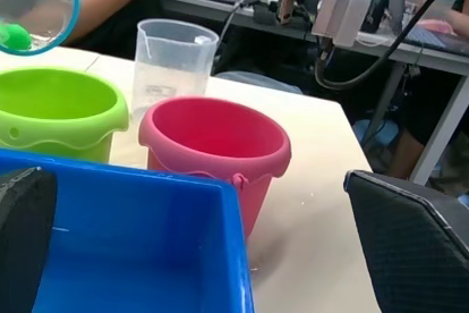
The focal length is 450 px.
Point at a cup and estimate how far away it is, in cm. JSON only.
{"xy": [176, 50], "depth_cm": 50.8}
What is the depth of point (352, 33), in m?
0.31
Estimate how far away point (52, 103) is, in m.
0.40
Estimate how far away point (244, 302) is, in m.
0.21
